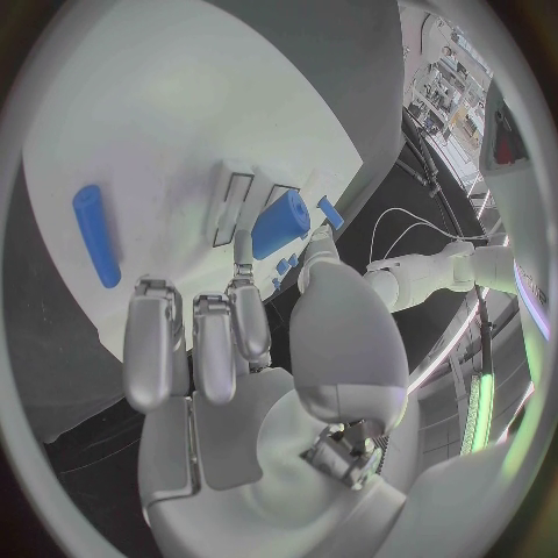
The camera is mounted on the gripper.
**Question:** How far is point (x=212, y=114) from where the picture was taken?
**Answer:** approximately 6 cm

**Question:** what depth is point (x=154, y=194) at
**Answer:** approximately 7 cm

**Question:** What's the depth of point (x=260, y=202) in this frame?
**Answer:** approximately 12 cm

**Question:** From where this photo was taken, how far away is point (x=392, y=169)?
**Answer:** approximately 48 cm

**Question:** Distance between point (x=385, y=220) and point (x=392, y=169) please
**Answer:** approximately 18 cm

